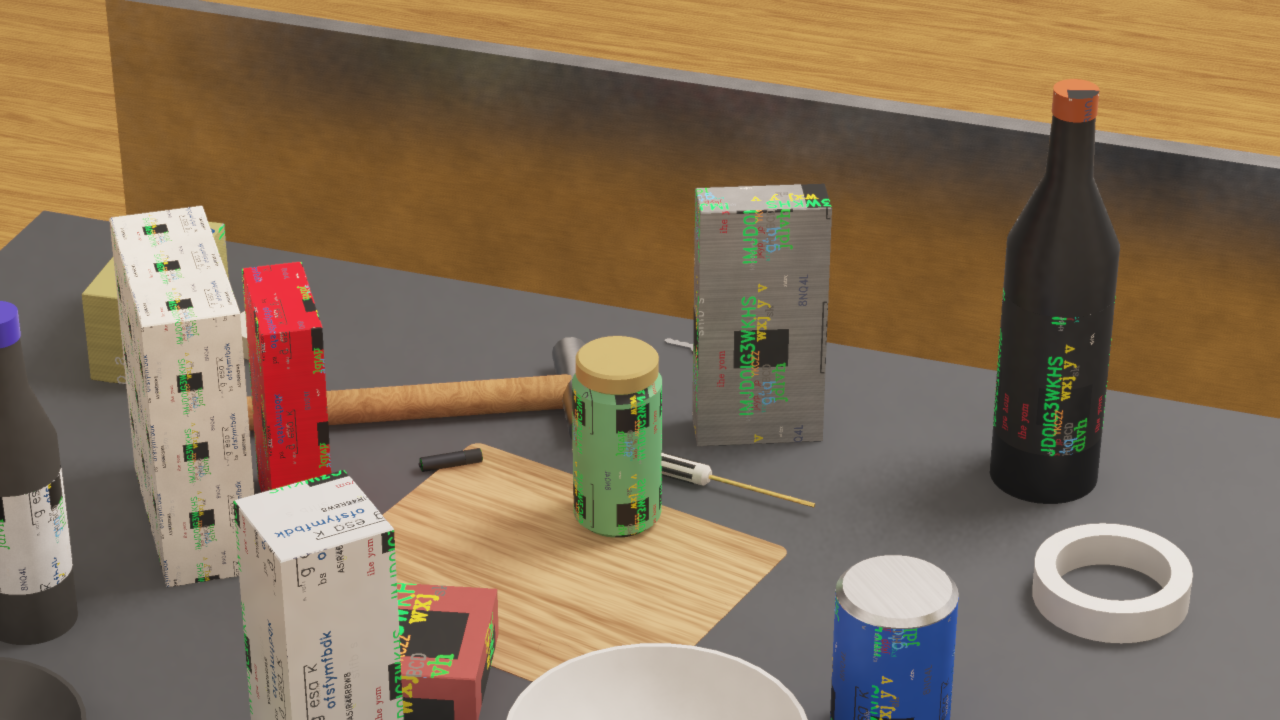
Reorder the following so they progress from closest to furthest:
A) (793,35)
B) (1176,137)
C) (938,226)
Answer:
(938,226) < (1176,137) < (793,35)

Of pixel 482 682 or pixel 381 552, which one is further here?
pixel 482 682

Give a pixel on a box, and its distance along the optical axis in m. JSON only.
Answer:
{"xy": [286, 376], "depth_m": 1.943}

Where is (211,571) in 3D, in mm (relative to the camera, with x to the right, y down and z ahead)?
(-286, 141, 1976)

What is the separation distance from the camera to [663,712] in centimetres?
182.7

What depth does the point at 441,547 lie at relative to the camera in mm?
2013

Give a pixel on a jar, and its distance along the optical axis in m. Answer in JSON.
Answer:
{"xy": [617, 436], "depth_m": 1.974}

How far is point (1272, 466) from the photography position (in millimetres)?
2103

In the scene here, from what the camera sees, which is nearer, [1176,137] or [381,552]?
[381,552]

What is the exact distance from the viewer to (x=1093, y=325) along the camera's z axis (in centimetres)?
199.4

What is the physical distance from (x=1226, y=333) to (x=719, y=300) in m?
0.475

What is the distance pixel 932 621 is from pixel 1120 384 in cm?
65.6

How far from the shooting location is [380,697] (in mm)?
1749

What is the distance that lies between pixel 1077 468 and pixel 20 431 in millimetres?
720

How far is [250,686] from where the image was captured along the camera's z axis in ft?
5.856

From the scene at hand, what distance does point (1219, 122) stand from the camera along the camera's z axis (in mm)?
4124

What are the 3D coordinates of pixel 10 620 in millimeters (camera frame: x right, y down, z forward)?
(-406, 168, 1908)

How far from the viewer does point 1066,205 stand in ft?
6.433

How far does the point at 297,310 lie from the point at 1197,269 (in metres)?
0.744
